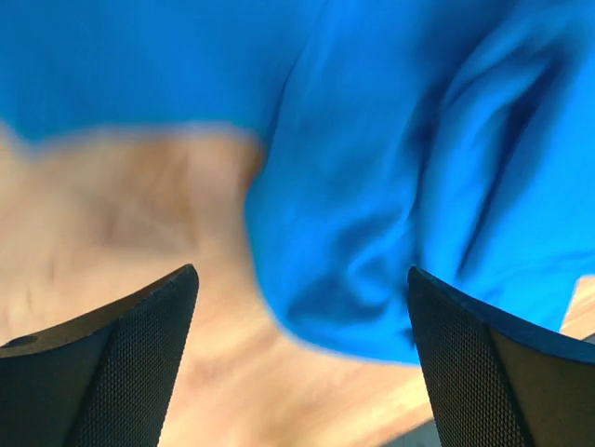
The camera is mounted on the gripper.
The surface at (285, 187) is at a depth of 145 mm.
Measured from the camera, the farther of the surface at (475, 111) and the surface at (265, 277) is the surface at (265, 277).
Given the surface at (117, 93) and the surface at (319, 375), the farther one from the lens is the surface at (319, 375).
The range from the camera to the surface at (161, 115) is 120 mm.
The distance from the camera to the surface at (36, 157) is 120 mm.
